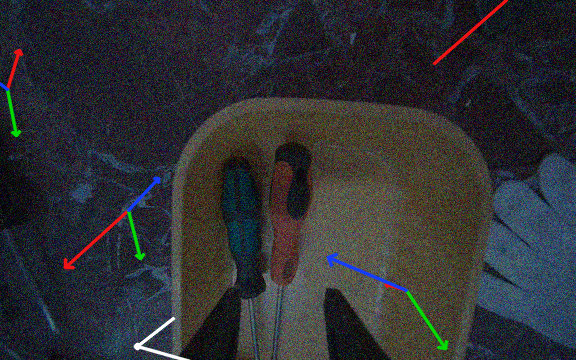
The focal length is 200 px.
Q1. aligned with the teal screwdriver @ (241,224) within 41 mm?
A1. yes

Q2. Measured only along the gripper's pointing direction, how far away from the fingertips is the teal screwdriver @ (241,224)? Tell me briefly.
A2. Approximately 53 mm.

